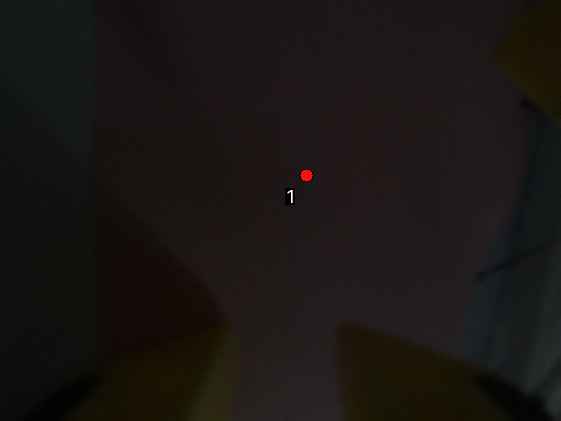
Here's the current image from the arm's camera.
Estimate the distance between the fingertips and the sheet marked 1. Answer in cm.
4.5 cm.

